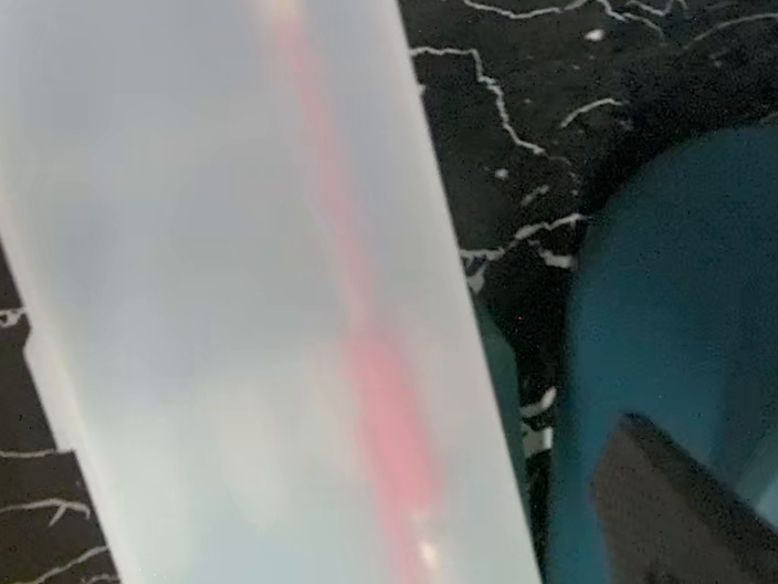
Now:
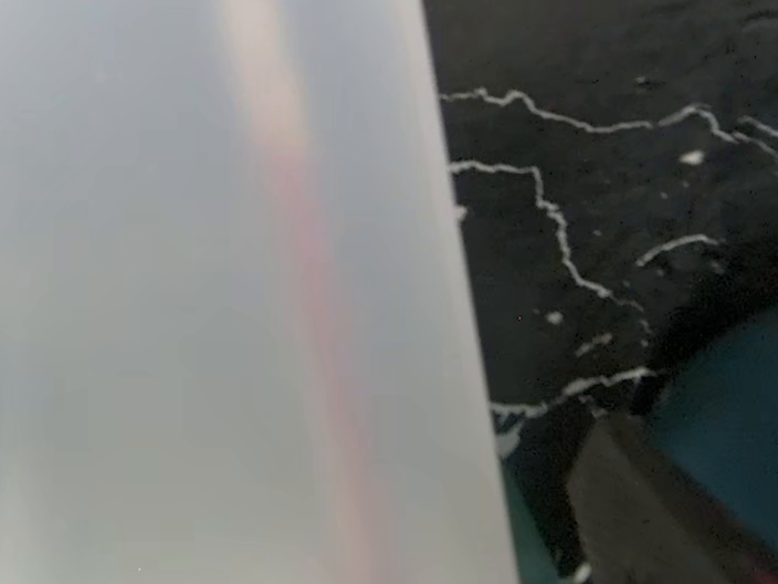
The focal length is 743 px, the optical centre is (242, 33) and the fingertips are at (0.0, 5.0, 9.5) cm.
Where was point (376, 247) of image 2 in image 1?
[356, 98]
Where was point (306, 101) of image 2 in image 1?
out of view
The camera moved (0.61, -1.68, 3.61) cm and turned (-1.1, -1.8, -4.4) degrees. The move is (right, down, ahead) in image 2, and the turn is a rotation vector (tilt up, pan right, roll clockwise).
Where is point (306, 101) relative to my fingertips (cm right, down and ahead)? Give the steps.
Match in image 1: out of view, so can't triangulate
Depth by eye ≈ 7.5 cm
Right of the camera = (x - centre x) · depth / focal length = (306 - 242) · 7.5 / 743 = 0.6 cm
Down from the camera = (y - centre y) · depth / focal length = (101 - 33) · 7.5 / 743 = 0.7 cm
Offset = (right, down, depth) - fingertips = (0.6, 0.7, 7.5) - (0.0, 5.0, 9.5) = (0.6, -4.3, -2.0) cm
Between the fingers? no
